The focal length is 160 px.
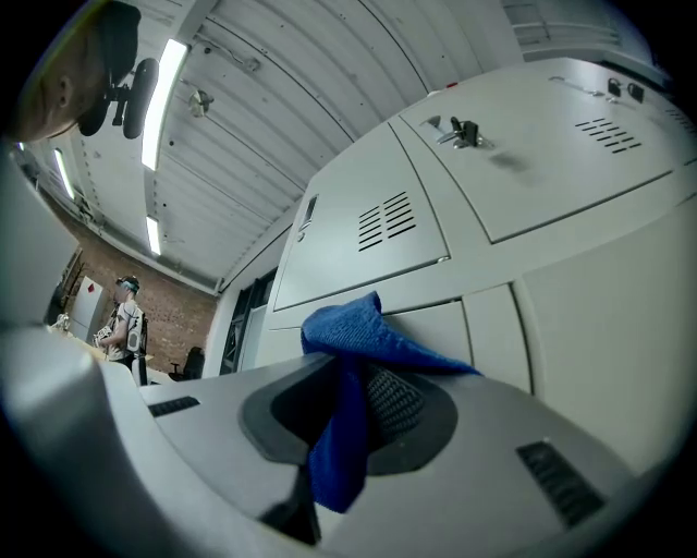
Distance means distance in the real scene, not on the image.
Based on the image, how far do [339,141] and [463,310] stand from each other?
1624 millimetres

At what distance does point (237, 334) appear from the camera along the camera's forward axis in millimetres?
2702

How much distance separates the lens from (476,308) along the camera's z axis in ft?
0.279

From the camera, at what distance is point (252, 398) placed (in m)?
0.046

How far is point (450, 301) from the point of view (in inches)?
3.86

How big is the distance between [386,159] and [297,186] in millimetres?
1693

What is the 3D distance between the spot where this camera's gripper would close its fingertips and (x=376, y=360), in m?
0.032

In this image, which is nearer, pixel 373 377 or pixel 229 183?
pixel 373 377

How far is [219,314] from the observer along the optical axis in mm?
3036

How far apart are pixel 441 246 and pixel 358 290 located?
3.22 inches

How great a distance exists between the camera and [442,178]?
143 millimetres

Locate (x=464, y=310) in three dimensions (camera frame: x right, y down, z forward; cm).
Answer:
(7.1, 2.3, 9.0)

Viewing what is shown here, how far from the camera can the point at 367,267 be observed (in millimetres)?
160

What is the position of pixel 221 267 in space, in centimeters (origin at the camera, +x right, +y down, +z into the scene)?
(-289.9, -14.2, 315.0)

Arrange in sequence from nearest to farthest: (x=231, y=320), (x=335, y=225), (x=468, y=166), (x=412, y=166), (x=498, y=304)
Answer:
(x=498, y=304)
(x=468, y=166)
(x=412, y=166)
(x=335, y=225)
(x=231, y=320)

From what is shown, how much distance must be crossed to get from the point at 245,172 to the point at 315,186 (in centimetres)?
166.7

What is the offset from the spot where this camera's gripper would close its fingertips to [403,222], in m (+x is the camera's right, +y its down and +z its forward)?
(0.059, -0.103, 0.047)

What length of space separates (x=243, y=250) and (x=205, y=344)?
2820 millimetres

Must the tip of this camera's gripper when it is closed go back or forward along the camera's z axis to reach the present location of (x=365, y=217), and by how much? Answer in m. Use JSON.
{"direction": "forward", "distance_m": 0.092}

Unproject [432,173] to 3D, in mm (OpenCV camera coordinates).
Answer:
(91, -110, 154)

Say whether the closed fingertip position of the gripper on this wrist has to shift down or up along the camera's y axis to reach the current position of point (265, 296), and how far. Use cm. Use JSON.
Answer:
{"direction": "down", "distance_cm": 35.5}

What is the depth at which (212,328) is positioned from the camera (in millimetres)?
3027

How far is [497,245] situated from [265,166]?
192.8 cm

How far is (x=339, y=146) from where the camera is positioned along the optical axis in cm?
124.5

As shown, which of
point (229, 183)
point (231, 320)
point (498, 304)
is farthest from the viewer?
point (231, 320)

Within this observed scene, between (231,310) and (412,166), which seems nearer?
(412,166)
